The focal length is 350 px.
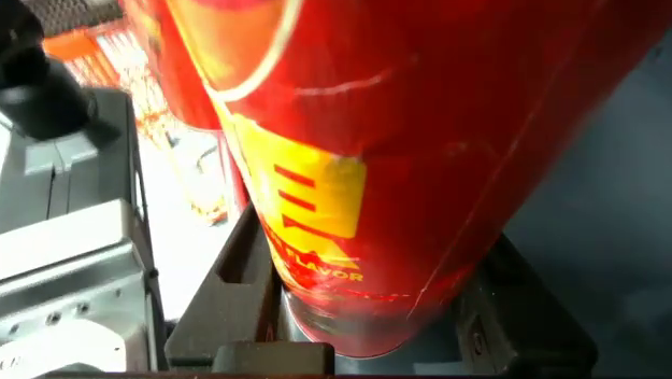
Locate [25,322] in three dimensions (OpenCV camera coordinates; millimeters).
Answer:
(-281, 120, 317)

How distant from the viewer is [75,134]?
1.336 feet

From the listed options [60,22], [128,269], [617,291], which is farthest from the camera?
[60,22]

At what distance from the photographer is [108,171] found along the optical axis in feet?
1.278

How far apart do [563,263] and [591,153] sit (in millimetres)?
85

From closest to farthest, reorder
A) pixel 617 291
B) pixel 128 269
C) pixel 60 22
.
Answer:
pixel 617 291 < pixel 128 269 < pixel 60 22

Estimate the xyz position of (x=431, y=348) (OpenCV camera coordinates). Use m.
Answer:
(0.051, 0.084, 0.186)

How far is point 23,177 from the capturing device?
0.387 meters

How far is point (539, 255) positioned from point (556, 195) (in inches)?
1.78

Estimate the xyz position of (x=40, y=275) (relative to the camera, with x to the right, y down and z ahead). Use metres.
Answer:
(-0.273, 0.079, 0.322)

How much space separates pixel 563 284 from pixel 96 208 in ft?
1.359

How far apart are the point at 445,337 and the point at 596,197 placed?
0.136m

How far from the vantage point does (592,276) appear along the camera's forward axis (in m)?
0.201

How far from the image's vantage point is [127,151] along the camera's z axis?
40.8 centimetres

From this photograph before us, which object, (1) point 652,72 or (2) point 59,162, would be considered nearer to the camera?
(1) point 652,72

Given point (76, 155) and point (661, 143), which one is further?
point (76, 155)

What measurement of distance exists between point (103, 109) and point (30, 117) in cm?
7.3

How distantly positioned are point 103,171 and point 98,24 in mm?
389

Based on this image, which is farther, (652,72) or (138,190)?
(138,190)

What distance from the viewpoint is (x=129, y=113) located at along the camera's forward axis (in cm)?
44.4

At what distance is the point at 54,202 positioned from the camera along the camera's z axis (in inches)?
14.46

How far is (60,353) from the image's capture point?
290 mm

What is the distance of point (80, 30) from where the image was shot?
24.35 inches
